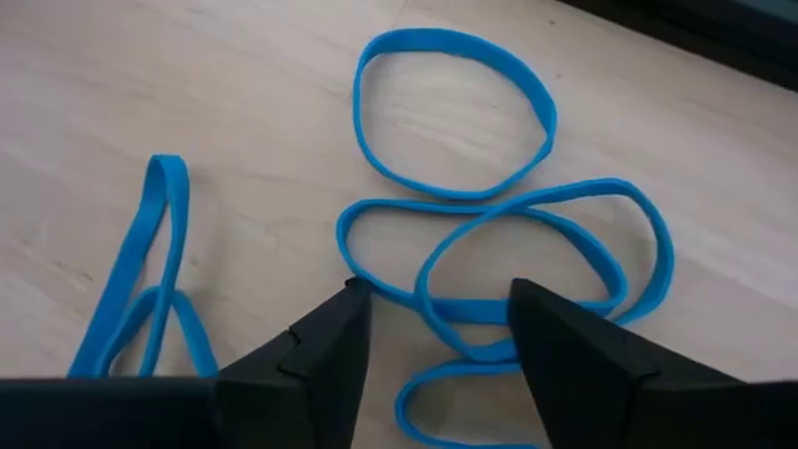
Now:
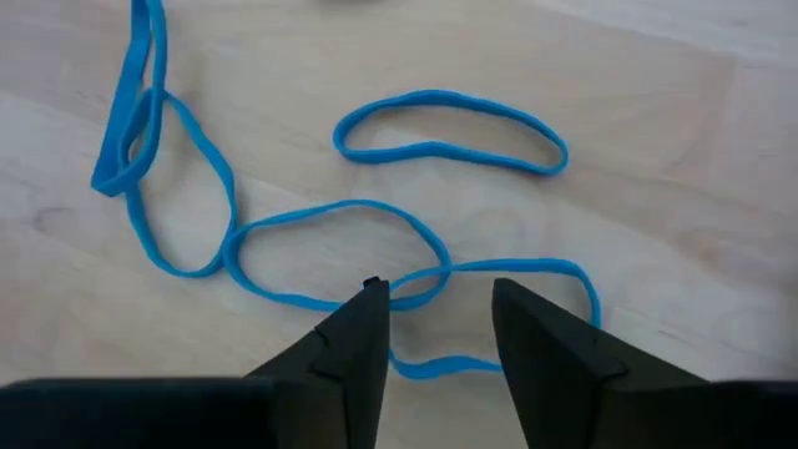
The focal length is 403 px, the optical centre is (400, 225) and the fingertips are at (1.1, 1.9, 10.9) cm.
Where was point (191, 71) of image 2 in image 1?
[211, 260]
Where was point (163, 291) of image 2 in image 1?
out of view
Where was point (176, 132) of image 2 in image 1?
[177, 353]
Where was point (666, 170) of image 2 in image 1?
out of view
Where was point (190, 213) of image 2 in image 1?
out of view
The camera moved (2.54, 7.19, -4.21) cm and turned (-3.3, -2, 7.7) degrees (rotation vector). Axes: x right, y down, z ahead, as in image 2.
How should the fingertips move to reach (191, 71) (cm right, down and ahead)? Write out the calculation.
In image 1: (211, 260)
Lens distortion: small
With the camera's turn undone = (211, 260) rotated by (3.3, 2, -7.7) degrees = (233, 260)
Parallax in y = 260 - 71 = 189 px
Pixels from centre = 260 - 225 = 35 px
Depth = (focal length * move down - pixels from centre * move ahead) / parallax = (403 * 7.19 - 35 * (-4.21)) / 189 = (2897.57 - (-147.35)) / 189 = 3044.92 / 189 = 16.1 cm
Right of the camera ≈ -8.5 cm
Down from the camera ≈ -6.2 cm
From the fingertips = (right, down, depth) - fingertips = (-8.5, -6.2, 16.1) - (1.1, 1.9, 10.9) = (-9.6, -8.1, 5.2) cm
Between the fingers? no
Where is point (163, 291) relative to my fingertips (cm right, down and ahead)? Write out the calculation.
In image 1: out of view, so can't triangulate
Estimated depth ≈ 14.1 cm
Right of the camera = (x - centre x) * depth / focal length = (163 - 400) * 14.1 / 403 = -8.3 cm
Down from the camera = (y - centre y) * depth / focal length = (291 - 225) * 14.1 / 403 = 2.3 cm
From the fingertips = (right, down, depth) - fingertips = (-8.3, 2.3, 14.1) - (1.1, 1.9, 10.9) = (-9.4, 0.4, 3.2) cm
Between the fingers? no
